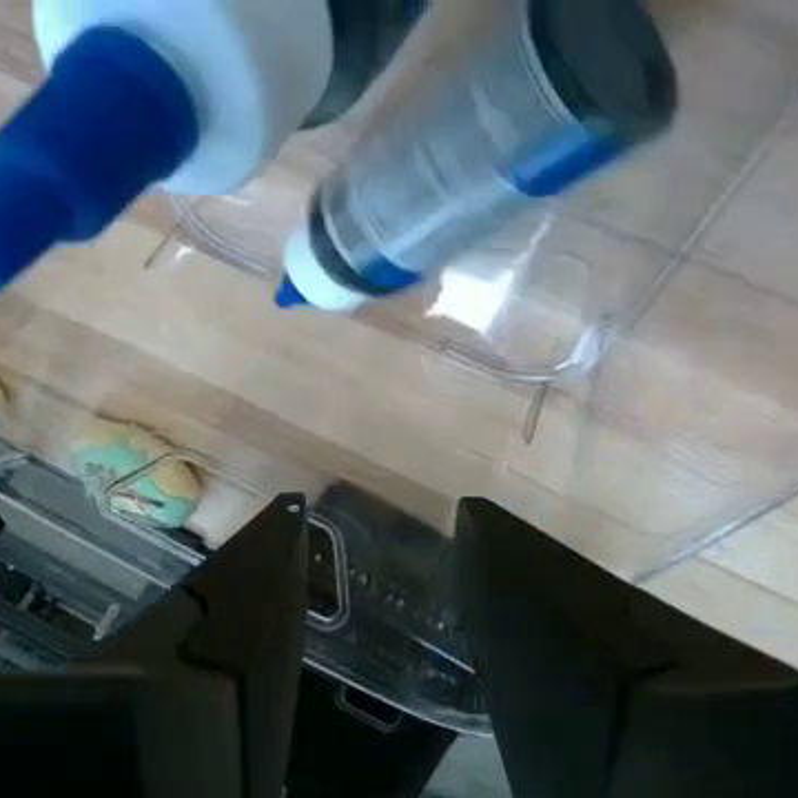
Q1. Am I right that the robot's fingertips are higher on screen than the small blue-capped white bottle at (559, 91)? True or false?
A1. false

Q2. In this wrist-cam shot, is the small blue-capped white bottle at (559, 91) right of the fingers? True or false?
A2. true

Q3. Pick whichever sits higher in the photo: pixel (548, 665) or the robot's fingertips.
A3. the robot's fingertips

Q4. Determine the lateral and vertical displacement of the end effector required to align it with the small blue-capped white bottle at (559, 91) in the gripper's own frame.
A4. 2.9 centimeters right / 6.2 centimeters up

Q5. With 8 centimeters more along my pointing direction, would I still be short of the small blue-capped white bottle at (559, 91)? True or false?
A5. false

